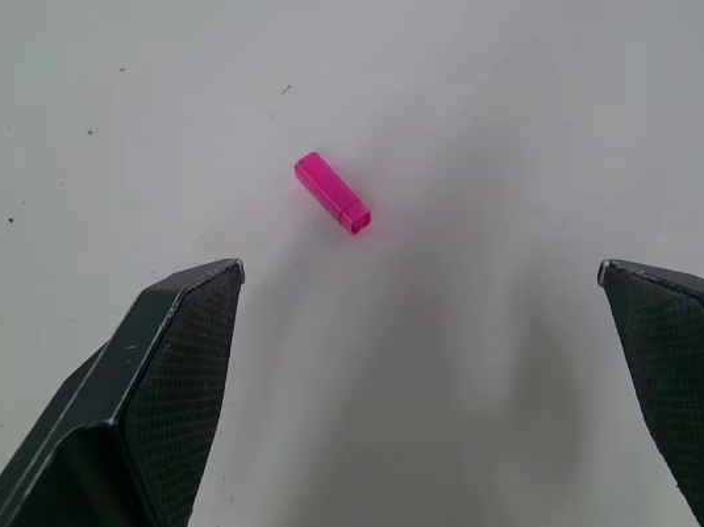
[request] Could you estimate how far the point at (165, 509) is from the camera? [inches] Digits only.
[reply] 2.6
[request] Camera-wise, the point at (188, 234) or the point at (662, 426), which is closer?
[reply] point at (662, 426)
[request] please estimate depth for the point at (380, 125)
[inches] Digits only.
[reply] 6.9
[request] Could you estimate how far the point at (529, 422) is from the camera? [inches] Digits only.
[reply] 5.0
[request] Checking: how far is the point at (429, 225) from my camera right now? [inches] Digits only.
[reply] 6.2
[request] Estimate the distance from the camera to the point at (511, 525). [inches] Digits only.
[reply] 4.6
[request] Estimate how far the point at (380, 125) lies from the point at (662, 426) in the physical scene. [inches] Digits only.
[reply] 4.8
